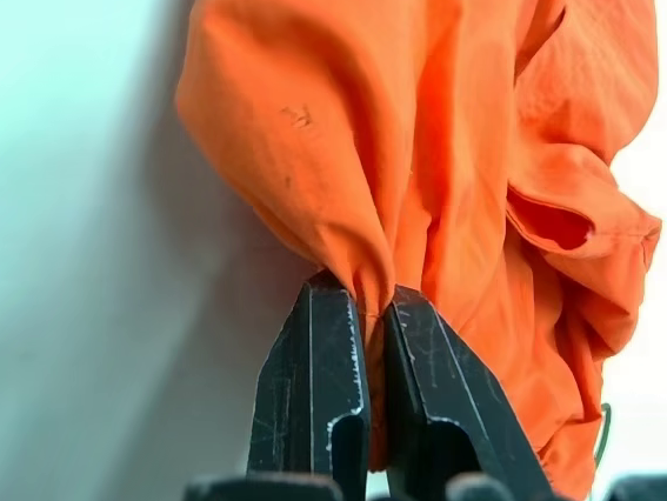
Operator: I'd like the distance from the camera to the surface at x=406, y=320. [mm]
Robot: 76
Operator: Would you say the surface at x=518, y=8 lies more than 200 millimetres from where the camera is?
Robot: no
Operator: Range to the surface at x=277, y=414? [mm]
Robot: 62
